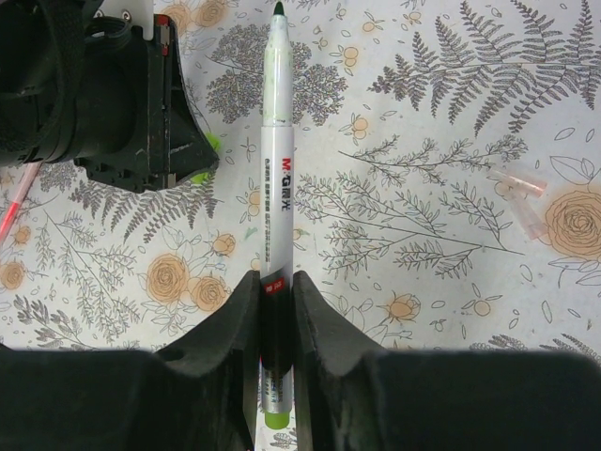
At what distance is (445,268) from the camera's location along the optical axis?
0.873 feet

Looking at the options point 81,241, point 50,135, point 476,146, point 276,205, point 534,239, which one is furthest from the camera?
point 81,241

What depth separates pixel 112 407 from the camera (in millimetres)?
31

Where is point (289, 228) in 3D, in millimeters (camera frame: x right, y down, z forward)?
(-3, 1, 121)

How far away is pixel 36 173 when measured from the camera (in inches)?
15.27

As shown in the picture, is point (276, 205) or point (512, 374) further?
point (276, 205)

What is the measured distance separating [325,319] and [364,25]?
0.284m

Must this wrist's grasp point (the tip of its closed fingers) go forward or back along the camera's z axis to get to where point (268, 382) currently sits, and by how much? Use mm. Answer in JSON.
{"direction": "back", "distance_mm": 22}

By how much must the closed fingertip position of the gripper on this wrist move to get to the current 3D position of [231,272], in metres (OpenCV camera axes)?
(-0.044, 0.016, 0.159)

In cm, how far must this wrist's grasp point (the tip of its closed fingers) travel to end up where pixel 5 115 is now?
12.9

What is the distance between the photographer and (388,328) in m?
0.269

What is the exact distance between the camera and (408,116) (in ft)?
0.958

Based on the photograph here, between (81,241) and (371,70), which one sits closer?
(371,70)

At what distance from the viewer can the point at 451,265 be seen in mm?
265

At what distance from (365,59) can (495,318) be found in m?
0.203

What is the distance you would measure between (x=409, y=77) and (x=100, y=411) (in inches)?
12.11

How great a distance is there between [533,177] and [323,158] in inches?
5.42

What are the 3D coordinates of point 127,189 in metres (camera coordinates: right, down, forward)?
(-0.108, -0.022, 0.246)

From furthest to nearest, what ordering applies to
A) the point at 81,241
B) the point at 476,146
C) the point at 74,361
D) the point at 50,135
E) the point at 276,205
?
the point at 81,241 > the point at 476,146 > the point at 50,135 > the point at 276,205 > the point at 74,361

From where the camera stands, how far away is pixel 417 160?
0.284m

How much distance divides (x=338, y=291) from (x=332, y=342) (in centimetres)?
20.2

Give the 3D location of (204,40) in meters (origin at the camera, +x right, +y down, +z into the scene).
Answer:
(-0.086, -0.164, 0.358)

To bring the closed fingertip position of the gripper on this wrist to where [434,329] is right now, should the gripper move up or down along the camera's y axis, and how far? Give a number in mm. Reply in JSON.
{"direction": "down", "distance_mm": 46}

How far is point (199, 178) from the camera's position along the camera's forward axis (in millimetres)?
332

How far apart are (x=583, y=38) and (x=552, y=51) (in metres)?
0.019

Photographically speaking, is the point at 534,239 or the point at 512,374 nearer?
the point at 512,374

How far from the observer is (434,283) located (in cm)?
26.6
